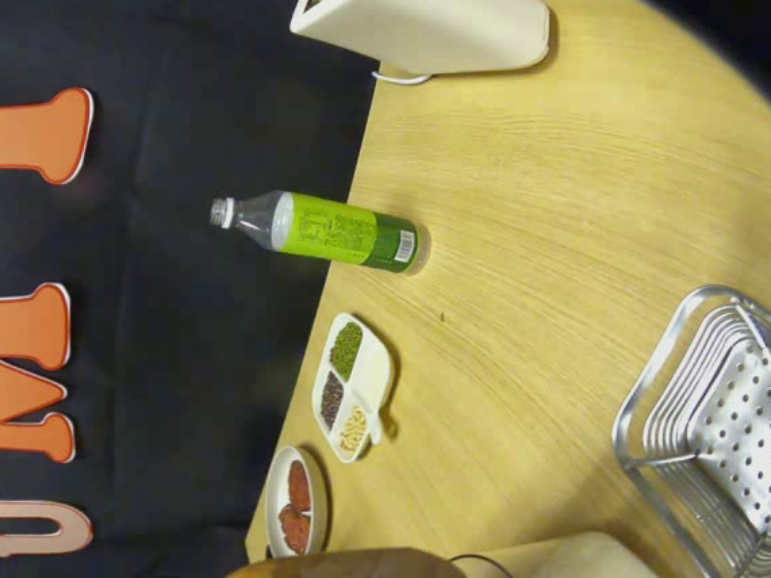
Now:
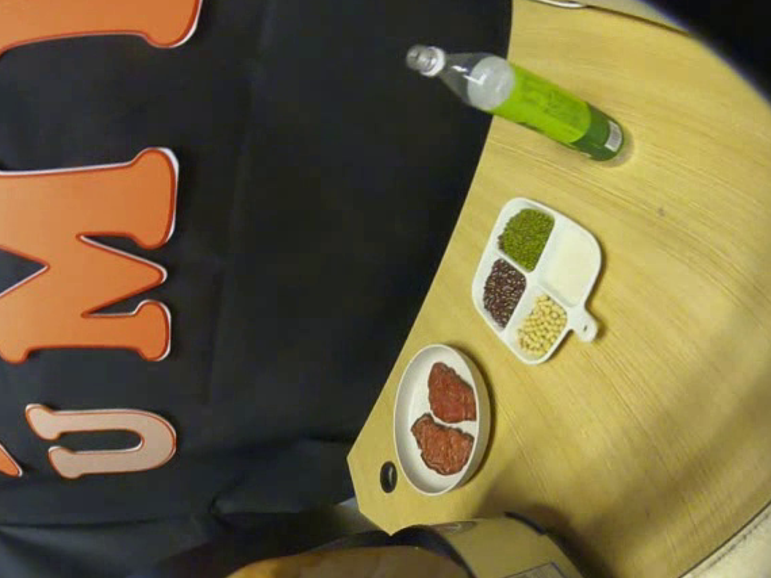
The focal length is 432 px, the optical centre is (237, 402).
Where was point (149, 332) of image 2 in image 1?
[56, 439]
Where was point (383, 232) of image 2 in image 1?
[245, 348]
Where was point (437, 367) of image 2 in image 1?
[294, 465]
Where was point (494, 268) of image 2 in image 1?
[328, 378]
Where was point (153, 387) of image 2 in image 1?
[65, 483]
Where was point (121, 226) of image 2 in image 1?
[26, 350]
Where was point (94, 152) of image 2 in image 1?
[3, 281]
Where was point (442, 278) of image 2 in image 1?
[300, 387]
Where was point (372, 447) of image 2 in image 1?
[259, 532]
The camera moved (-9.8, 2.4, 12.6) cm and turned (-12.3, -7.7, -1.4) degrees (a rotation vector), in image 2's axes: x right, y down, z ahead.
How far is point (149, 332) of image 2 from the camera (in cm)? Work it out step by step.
Same point in image 1: (56, 439)
Lens distortion: too large to triangulate
Depth by eye ~ 67.8 cm
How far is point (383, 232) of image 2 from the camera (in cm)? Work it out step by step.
Same point in image 1: (245, 348)
Lens distortion: too large to triangulate
Depth by eye ~ 55.5 cm
